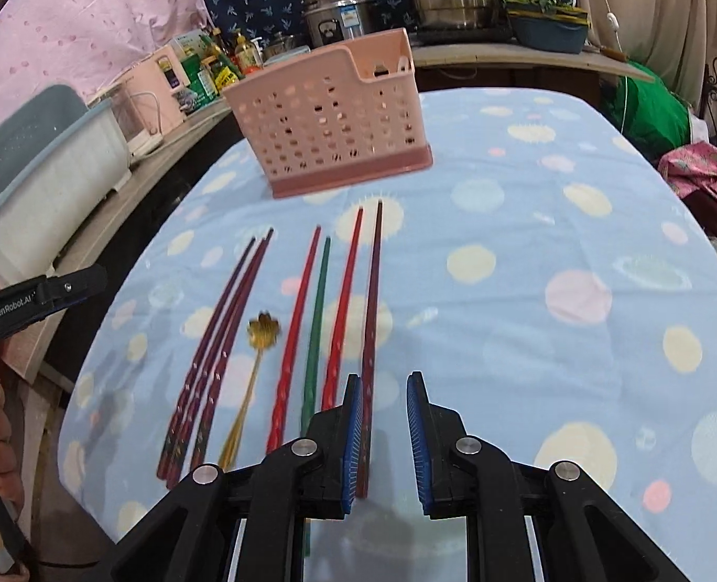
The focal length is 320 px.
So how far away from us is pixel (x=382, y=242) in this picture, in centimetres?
About 25.7 centimetres from the camera.

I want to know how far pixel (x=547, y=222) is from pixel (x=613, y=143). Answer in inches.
Best guess: 8.4 inches.

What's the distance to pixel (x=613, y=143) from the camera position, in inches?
Roughly 10.8 inches from the viewpoint.

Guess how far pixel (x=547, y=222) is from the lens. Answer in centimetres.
It's roughly 22.0 centimetres from the lens.

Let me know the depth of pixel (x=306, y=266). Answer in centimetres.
Around 26.4 centimetres.

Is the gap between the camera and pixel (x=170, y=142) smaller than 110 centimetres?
Yes.

